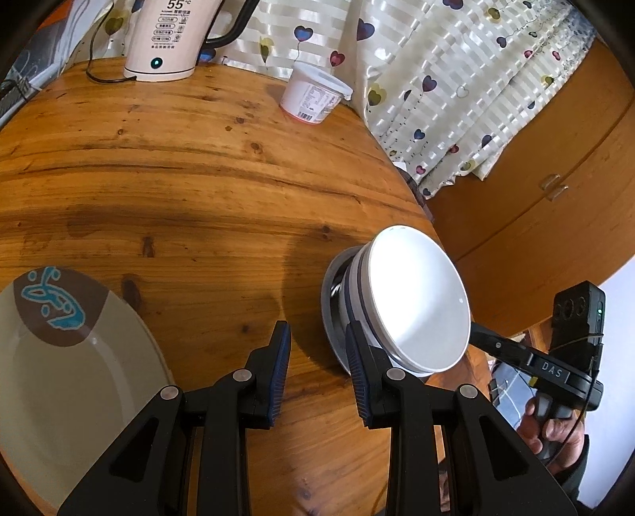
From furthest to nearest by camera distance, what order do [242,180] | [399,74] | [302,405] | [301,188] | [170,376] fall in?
[399,74] > [301,188] > [242,180] > [302,405] > [170,376]

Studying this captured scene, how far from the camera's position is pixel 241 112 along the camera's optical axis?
301 mm

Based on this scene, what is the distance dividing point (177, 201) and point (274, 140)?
175mm

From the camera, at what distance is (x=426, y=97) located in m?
0.64

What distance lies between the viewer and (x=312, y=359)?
177mm

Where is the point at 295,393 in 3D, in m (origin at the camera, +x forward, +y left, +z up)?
(0.157, 0.014, -0.091)

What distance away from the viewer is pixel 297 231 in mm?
235

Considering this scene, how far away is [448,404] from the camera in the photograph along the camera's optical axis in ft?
0.20

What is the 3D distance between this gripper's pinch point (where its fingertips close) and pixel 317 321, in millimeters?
67

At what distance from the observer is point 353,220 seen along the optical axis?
0.950 ft

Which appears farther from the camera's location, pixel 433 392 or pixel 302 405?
pixel 302 405

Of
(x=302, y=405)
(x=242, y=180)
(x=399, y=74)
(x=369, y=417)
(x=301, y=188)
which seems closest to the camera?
(x=369, y=417)

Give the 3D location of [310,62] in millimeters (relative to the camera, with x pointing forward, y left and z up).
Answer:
(473, 12, 534)

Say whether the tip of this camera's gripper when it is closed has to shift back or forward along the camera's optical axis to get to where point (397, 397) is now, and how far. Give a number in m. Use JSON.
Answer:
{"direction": "back", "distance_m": 0.063}

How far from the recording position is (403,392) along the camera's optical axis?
0.07 metres

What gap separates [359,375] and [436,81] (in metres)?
0.93

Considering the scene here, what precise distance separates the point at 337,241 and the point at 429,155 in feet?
2.75

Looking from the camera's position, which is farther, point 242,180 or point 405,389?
point 242,180

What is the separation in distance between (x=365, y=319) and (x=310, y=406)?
0.266 feet

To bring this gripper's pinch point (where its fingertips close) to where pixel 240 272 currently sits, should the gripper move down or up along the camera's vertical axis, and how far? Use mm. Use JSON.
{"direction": "up", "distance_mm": 30}

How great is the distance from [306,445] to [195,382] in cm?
8.9

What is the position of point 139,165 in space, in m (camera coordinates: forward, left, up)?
(0.175, 0.170, 0.097)

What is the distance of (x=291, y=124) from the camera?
1.141 feet

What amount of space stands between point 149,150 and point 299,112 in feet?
0.87

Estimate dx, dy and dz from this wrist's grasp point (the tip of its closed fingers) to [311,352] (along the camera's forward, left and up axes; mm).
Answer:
(50, 3, -32)

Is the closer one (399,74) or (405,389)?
(405,389)

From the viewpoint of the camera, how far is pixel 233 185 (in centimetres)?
22.3
